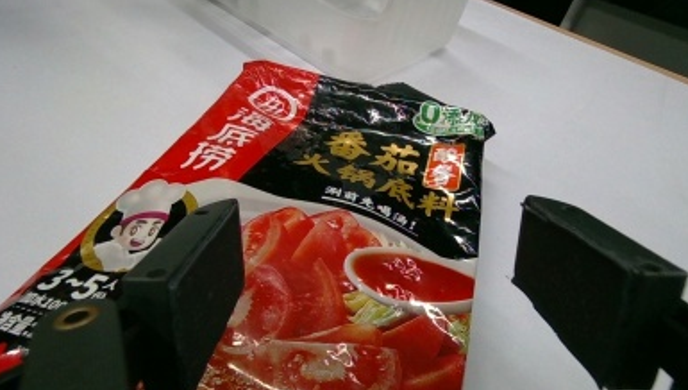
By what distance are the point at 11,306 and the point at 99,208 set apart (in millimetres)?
81

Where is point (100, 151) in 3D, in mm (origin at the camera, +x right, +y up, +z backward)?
(-131, 24, -208)

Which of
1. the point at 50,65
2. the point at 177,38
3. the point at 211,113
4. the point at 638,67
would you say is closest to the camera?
the point at 211,113

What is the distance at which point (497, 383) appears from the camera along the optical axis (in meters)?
0.149

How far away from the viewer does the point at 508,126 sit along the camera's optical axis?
0.273 meters

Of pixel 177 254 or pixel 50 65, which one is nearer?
pixel 177 254

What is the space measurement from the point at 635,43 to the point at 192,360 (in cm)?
183.8

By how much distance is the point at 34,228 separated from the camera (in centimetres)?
17.1

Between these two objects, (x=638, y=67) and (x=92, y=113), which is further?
(x=638, y=67)

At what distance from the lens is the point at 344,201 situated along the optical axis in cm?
15.8

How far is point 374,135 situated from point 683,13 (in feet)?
6.395

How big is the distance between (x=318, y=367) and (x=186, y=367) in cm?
5.0

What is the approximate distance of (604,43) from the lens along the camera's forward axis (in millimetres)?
1473

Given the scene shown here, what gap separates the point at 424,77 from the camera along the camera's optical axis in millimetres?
303

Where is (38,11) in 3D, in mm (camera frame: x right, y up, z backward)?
(-238, 143, -301)

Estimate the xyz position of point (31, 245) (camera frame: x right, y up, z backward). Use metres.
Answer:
(-0.133, -0.022, -0.164)

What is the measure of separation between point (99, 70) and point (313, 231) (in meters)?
0.216

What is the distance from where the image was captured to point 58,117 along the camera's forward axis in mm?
223

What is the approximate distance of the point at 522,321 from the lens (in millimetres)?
169

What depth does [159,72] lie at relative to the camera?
0.266 meters

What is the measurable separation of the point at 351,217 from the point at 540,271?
0.250 ft

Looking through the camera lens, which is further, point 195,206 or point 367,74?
point 367,74

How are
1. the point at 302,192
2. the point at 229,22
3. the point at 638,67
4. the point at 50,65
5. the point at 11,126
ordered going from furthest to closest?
the point at 638,67 → the point at 229,22 → the point at 50,65 → the point at 11,126 → the point at 302,192
